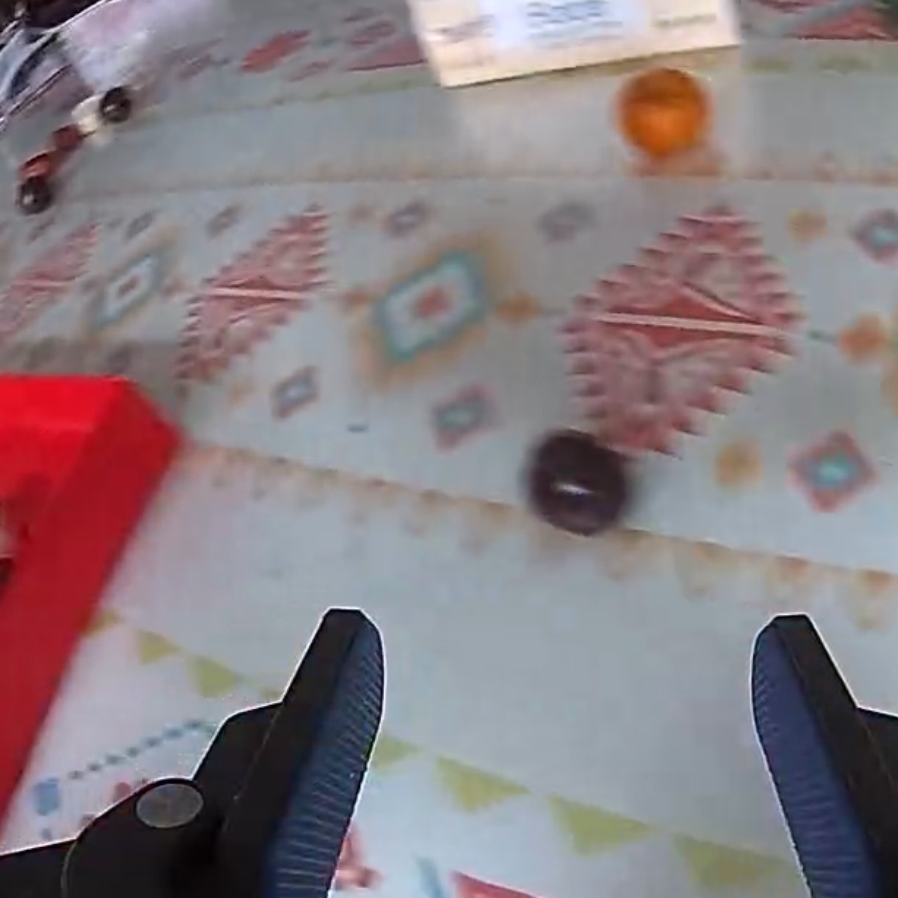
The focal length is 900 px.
If a curtain were drawn across the photo starting from the left edge, would the tray at (100, 454) be hidden before the centre is?
a. yes
b. no
a. yes
Suppose a toy car drives from the tray at (100, 454) straight to the photo's left side. Does it have to cross the middle of the photo?
a. no
b. yes
a. no
